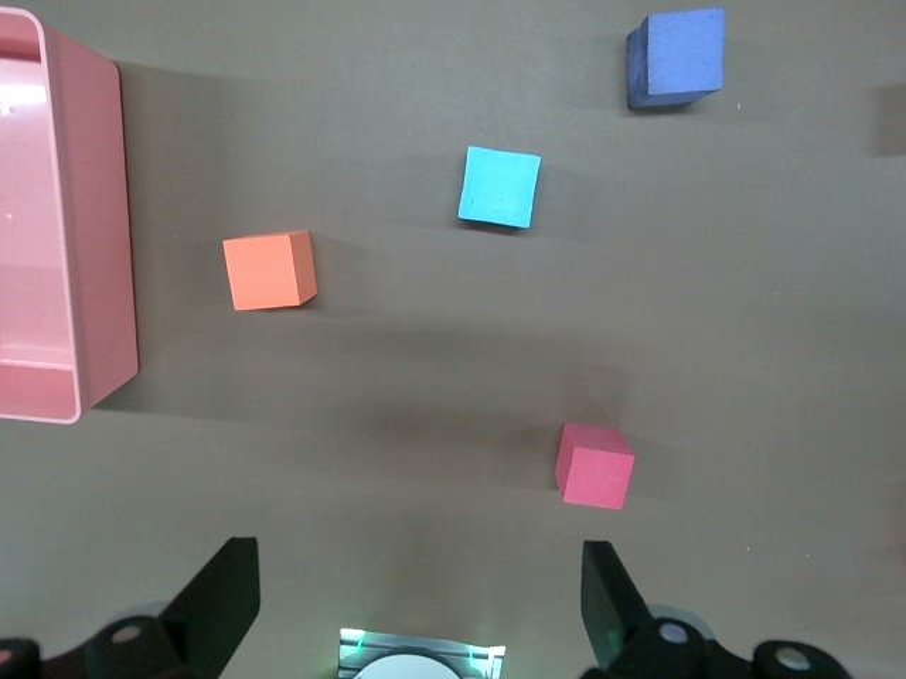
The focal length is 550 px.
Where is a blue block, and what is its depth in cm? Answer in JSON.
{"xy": [674, 53], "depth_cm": 42.6}
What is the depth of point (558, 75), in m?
0.486
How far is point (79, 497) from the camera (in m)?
0.607
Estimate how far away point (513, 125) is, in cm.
49.8
